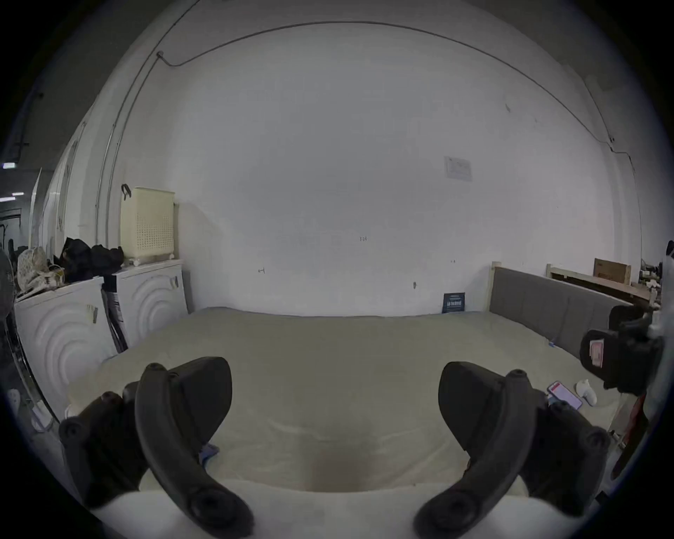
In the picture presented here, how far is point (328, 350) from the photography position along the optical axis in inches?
30.72

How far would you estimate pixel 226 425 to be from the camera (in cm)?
34.8

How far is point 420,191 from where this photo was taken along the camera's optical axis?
44.00 inches

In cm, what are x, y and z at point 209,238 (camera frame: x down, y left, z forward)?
(-22.4, 89.7, 119.4)

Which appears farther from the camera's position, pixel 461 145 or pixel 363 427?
pixel 461 145

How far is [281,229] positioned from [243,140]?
27.90 inches

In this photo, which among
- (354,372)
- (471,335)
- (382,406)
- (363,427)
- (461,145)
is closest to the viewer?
(363,427)

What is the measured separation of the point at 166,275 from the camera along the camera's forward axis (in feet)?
3.134

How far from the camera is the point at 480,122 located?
1.001 meters

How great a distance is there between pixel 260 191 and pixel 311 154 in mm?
399

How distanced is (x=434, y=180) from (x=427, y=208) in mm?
202

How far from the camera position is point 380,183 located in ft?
3.669

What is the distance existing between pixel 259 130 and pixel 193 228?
2.732 ft

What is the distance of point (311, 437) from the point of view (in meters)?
0.357

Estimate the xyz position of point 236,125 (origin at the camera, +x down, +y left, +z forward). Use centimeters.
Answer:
(-103.8, 71.9, 105.3)

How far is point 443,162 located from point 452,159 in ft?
0.278

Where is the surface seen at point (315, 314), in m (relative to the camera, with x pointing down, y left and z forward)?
(0.280, 0.141, 1.237)

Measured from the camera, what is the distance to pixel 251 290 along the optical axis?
1.234 m

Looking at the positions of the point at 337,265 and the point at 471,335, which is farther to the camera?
the point at 337,265

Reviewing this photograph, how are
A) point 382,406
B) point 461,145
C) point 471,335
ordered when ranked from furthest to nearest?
1. point 461,145
2. point 471,335
3. point 382,406

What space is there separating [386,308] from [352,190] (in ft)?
2.513

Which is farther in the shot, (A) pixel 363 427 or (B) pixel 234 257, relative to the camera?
(B) pixel 234 257

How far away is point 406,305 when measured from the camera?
122.3cm
